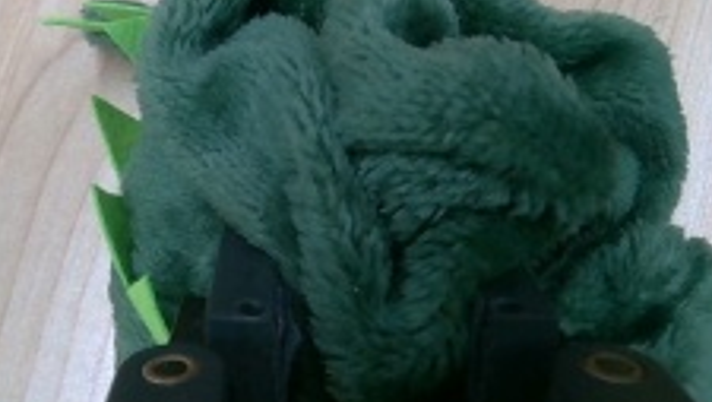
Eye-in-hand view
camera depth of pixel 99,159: 0.169 m
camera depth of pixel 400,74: 0.079 m
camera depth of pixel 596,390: 0.071 m
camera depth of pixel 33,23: 0.170 m
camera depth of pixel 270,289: 0.080 m
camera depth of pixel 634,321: 0.096 m
